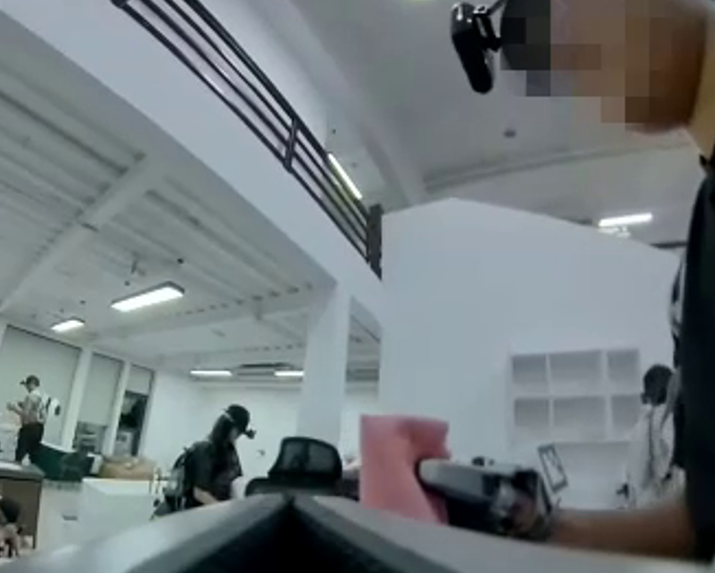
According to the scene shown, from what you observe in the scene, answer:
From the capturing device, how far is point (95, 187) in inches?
73.68

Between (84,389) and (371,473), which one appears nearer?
(371,473)

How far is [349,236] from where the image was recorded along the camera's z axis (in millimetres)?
3574

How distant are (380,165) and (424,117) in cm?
109.1

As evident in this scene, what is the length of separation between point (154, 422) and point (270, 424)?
2.239 meters

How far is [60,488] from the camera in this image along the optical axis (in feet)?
10.730

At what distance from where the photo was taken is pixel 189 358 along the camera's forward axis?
5579 millimetres

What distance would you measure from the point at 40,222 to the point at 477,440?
416.0cm

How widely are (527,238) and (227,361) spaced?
16.708 ft

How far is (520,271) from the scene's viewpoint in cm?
294.0

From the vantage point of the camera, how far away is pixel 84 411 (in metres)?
4.346

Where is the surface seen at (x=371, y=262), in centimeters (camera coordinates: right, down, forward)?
(16.9, -28.2, 388.2)

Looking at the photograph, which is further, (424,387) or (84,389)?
(84,389)

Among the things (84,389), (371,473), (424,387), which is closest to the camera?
(371,473)

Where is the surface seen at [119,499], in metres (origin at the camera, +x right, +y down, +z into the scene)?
(-2.534, 2.322, 2.512)

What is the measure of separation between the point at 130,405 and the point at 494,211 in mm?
6514

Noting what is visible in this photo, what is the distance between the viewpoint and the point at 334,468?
137.5 centimetres

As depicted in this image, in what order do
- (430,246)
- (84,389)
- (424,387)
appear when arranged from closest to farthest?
1. (424,387)
2. (430,246)
3. (84,389)

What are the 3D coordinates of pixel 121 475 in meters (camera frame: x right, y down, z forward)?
(-3.875, 3.154, 4.019)

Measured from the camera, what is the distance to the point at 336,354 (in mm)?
2477

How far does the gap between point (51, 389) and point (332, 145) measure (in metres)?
6.355

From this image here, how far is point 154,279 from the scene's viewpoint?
3.218m

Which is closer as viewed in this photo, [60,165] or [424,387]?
[60,165]
